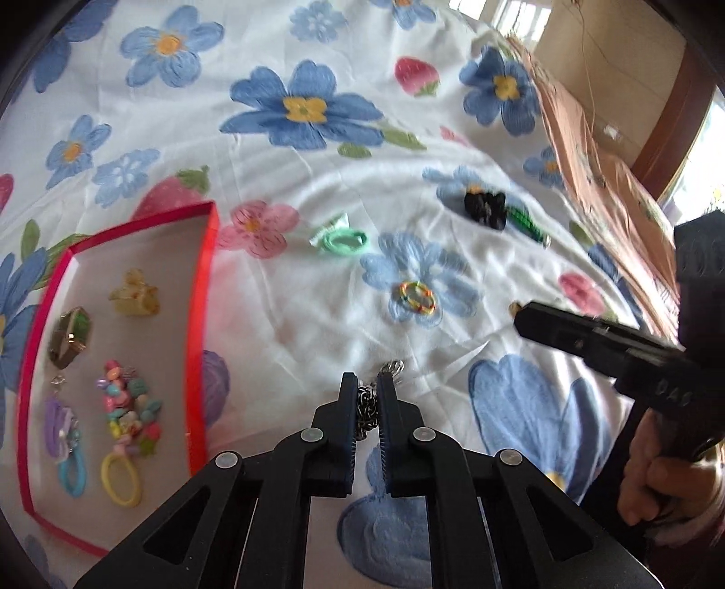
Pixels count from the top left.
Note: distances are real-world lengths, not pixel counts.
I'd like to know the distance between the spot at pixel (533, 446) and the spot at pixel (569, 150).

About 84.0 cm.

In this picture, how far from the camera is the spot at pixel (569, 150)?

The camera is 55.8 cm from the spot at pixel (569, 150).

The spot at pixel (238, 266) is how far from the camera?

Roughly 21.6 cm from the viewpoint.

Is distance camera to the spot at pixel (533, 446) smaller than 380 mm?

yes

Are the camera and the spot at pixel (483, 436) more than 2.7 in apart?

yes

